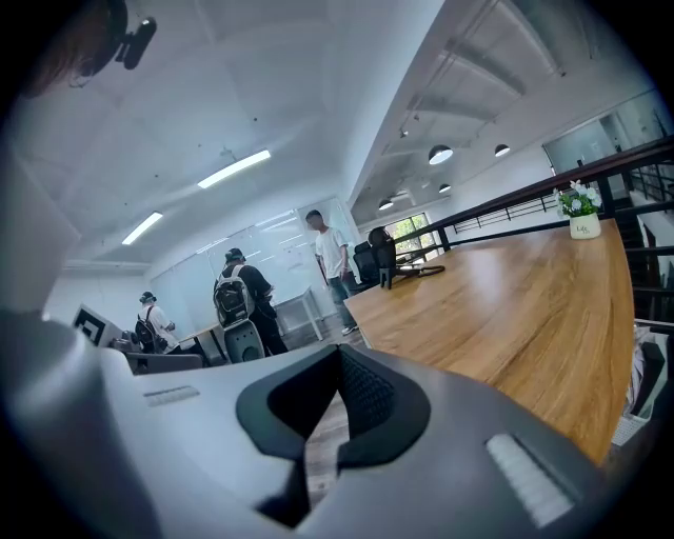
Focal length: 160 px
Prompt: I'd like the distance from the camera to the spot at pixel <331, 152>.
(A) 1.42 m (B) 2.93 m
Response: B

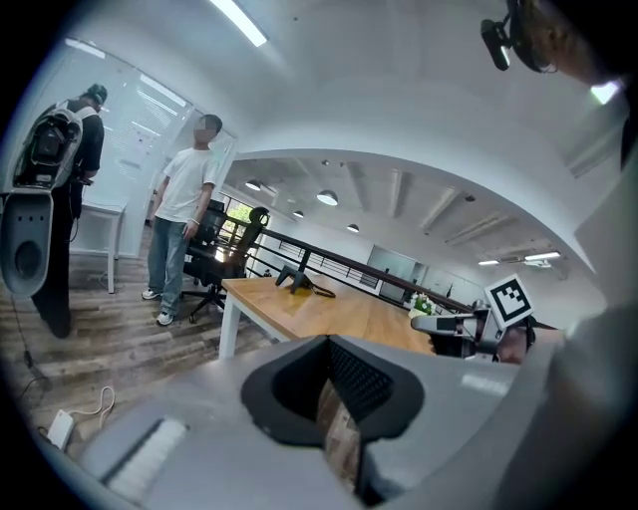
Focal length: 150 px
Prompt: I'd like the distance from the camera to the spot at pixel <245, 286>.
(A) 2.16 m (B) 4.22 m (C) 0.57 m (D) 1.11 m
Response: C

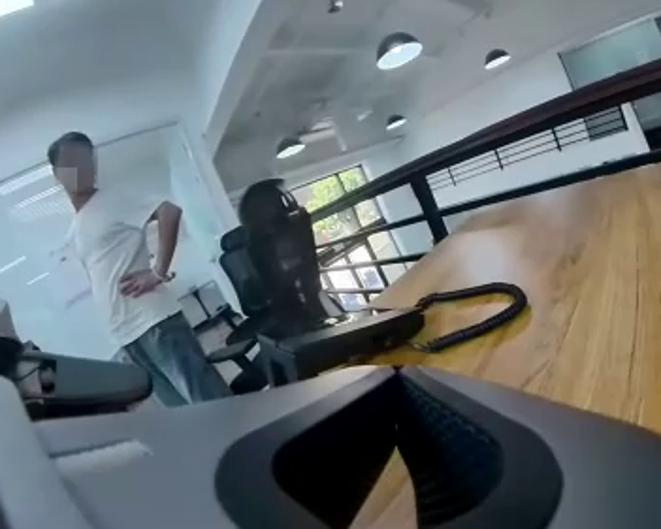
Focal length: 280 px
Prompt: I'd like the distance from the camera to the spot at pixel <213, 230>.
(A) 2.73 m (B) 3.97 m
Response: A

